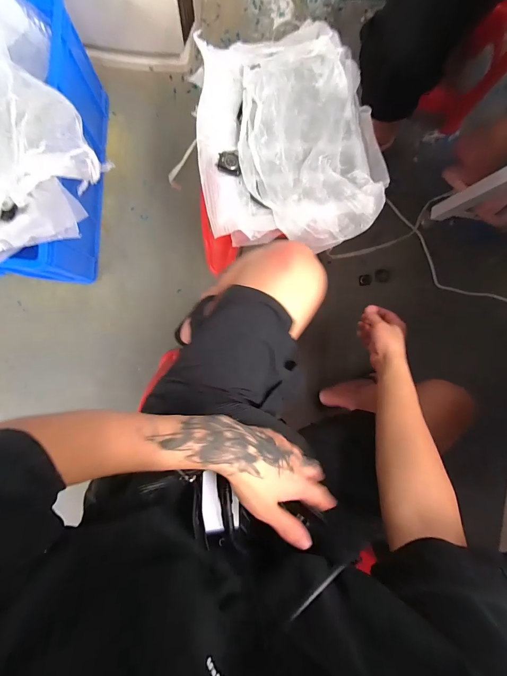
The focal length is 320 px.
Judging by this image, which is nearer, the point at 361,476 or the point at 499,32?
the point at 361,476

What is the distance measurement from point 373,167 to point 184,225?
557 mm

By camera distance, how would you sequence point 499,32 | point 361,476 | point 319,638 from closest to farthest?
point 319,638, point 361,476, point 499,32

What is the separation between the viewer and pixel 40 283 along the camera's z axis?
89.2cm

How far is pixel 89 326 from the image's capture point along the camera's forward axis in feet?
3.055

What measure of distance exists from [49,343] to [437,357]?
116.2 cm

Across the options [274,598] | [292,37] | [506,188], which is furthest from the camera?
[506,188]

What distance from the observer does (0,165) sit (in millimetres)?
570

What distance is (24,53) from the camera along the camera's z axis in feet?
2.185

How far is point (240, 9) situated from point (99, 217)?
73.7 centimetres

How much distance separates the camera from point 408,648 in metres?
0.242

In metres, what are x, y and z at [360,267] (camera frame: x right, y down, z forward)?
(0.346, -0.228, 1.023)

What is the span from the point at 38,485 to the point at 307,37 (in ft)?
2.414

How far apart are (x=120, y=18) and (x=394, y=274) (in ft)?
3.300

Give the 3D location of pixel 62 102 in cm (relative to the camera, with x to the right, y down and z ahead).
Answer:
(-36.5, -45.0, 60.6)

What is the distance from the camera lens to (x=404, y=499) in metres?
0.389

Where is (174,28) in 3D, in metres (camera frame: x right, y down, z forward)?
(-0.196, -0.763, 0.782)

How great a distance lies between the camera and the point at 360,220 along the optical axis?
0.545m

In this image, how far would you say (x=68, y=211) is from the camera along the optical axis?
633mm

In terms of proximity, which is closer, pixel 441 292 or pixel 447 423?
pixel 447 423

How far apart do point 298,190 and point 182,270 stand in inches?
20.79

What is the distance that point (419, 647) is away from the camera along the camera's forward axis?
9.47 inches
